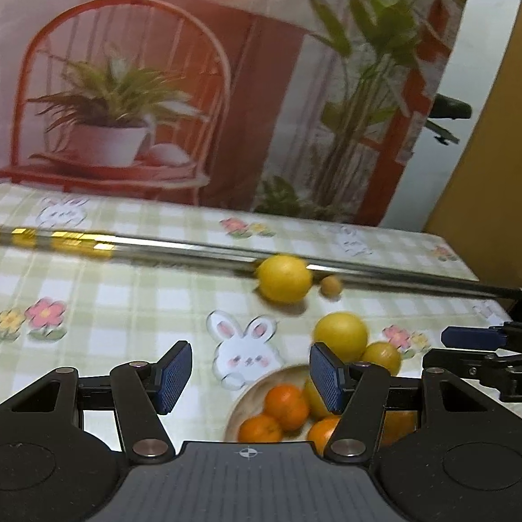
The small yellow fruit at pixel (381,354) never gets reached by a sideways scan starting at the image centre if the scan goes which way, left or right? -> left
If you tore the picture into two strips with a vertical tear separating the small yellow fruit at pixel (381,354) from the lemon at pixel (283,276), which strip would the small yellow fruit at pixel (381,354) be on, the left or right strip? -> right
